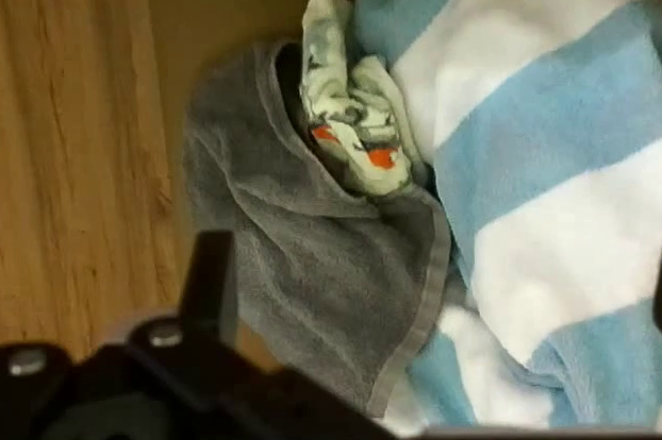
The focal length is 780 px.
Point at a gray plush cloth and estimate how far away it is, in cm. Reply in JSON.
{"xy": [342, 253], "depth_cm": 70.1}
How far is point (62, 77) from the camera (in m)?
1.397
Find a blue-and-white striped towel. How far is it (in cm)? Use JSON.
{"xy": [517, 14], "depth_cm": 61.2}
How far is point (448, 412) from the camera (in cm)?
70.4
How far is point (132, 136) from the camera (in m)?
1.400
